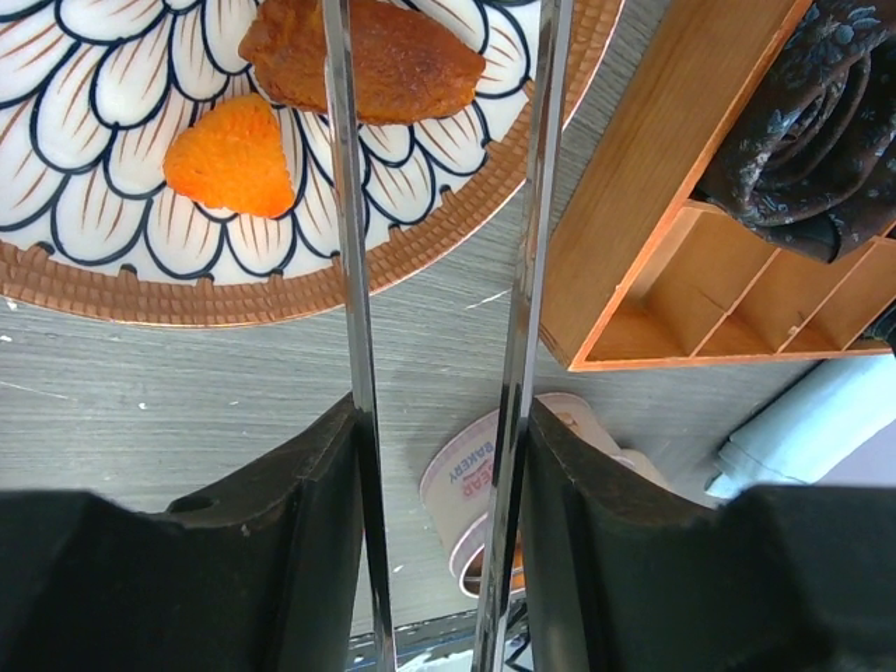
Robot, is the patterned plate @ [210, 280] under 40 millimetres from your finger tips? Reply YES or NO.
NO
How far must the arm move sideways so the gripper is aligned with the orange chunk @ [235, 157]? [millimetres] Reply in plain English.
Estimate: 57 millimetres left.
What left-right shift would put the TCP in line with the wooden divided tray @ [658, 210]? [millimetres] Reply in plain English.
Approximately 81 millimetres right.
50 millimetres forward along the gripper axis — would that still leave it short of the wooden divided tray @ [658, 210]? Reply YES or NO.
YES
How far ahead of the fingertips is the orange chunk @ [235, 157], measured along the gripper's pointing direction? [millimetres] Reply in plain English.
About 52 millimetres, forward only.
